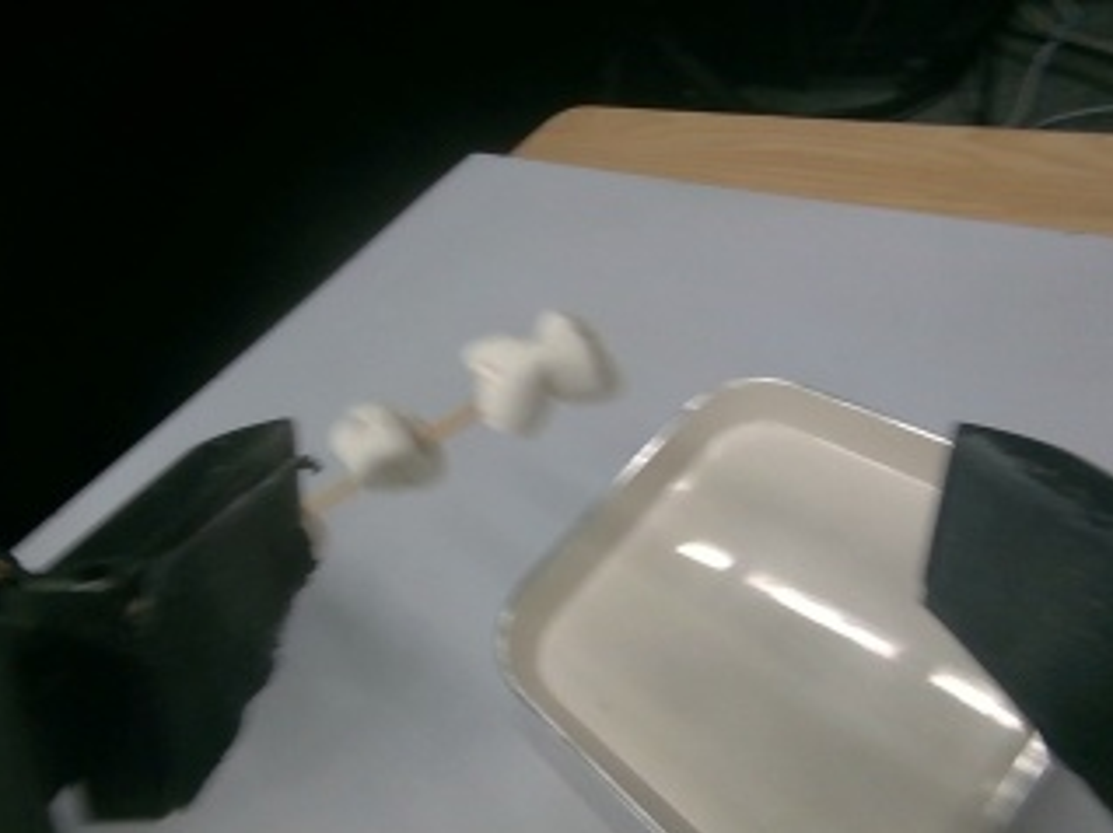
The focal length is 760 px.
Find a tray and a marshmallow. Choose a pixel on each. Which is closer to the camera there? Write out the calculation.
Tray: pixel (726, 649), depth ≈ 24.5 cm
Marshmallow: pixel (386, 449), depth ≈ 16.1 cm
Depths: 16.1 < 24.5
Closer to the camera: marshmallow
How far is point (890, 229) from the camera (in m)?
0.34
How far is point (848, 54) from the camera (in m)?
1.41
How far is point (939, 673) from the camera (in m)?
0.21
